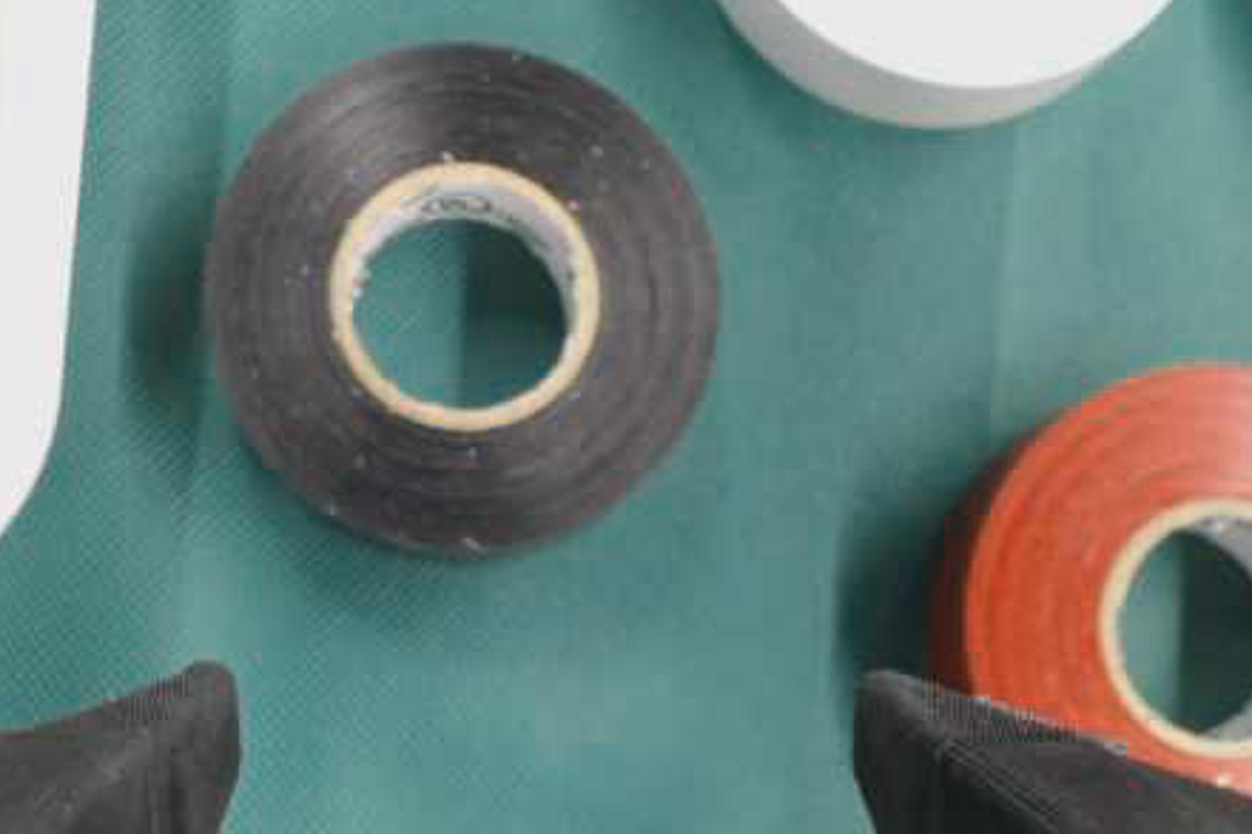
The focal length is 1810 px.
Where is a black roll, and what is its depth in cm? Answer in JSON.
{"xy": [442, 132], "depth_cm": 24.7}
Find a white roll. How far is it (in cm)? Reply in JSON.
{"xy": [906, 46], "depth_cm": 25.3}
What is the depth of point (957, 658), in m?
0.256
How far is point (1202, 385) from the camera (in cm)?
25.5
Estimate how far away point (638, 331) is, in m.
0.248
